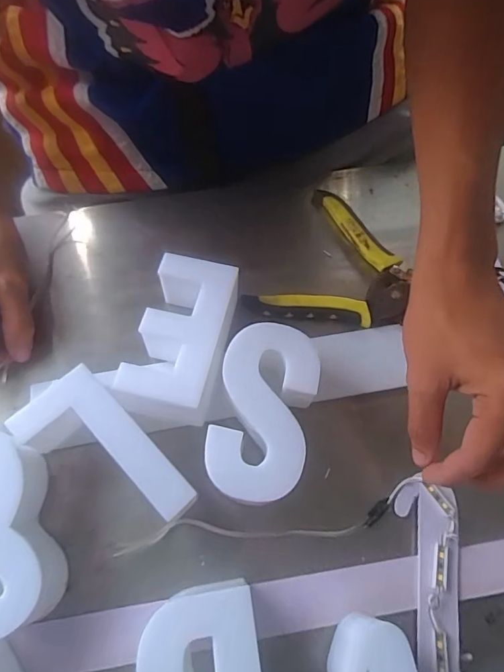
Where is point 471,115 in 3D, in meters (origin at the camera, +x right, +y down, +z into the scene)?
(0.125, -0.126, 0.253)

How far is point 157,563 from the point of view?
0.914ft

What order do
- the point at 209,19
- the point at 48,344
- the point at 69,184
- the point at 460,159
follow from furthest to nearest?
the point at 69,184, the point at 48,344, the point at 209,19, the point at 460,159

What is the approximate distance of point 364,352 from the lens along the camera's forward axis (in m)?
0.34

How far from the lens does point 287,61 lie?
1.440 feet

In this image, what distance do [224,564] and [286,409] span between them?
0.338 feet

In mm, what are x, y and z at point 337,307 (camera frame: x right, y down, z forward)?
(67, -23, 351)

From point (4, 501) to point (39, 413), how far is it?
0.05 metres

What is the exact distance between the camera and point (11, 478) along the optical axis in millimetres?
254

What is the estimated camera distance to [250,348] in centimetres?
29.3

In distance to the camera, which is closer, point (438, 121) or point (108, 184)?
point (438, 121)

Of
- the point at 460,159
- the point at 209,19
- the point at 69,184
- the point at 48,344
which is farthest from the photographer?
the point at 69,184

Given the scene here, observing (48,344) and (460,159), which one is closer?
(460,159)

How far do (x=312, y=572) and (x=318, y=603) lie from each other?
0.65 inches

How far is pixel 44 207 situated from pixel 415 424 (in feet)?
1.14

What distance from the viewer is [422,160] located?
27.0cm

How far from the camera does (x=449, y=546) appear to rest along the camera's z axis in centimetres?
28.2

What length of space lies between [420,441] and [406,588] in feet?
0.30

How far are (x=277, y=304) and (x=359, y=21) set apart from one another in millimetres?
279

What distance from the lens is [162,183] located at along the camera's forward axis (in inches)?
15.96

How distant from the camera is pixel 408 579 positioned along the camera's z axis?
0.915ft

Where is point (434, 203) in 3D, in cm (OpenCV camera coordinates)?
(10.6, -7.8, 25.9)
